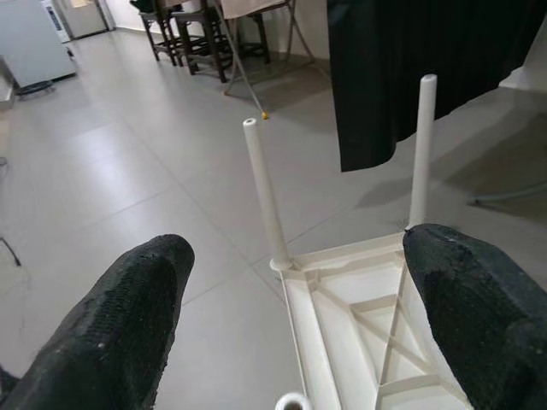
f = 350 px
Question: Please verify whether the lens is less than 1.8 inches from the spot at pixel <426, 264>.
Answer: nope

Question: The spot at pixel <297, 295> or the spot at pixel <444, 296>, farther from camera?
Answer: the spot at pixel <297, 295>

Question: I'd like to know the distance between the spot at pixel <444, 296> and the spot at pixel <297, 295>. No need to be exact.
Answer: about 28 inches

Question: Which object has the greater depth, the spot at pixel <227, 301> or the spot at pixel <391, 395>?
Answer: the spot at pixel <227, 301>

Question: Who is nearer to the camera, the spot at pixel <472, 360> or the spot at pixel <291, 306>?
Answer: the spot at pixel <472, 360>

